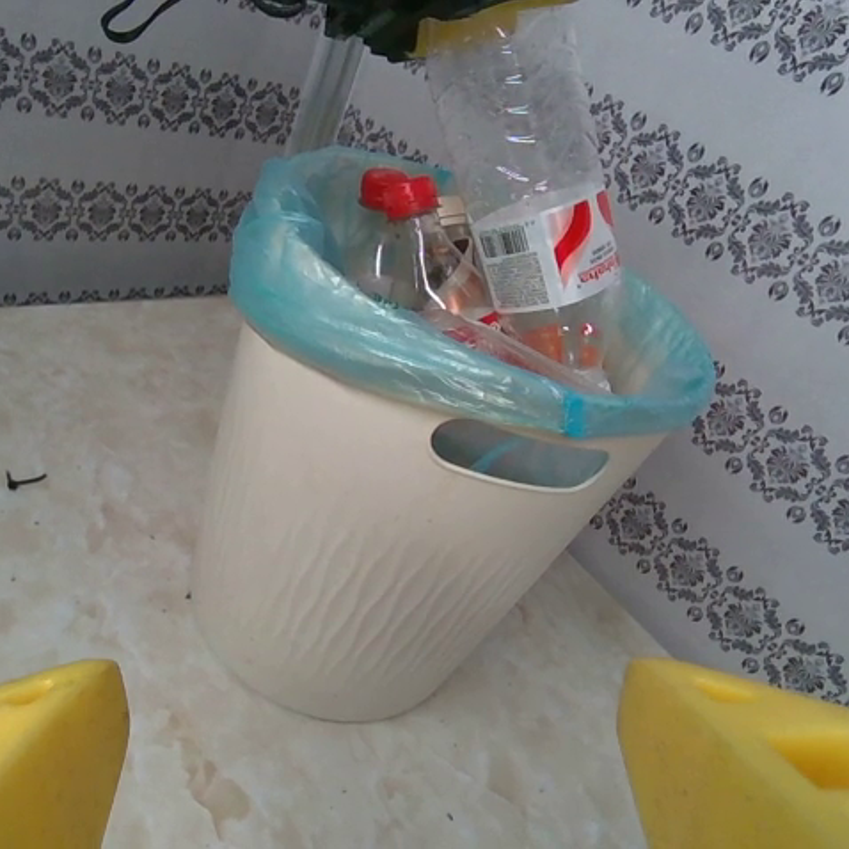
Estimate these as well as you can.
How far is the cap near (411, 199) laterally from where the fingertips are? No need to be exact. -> Right by 2 cm
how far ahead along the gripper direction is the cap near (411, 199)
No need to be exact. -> About 33 cm
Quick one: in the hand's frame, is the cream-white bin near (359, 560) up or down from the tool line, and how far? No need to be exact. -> Down by 14 cm
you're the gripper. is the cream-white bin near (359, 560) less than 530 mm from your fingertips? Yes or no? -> Yes
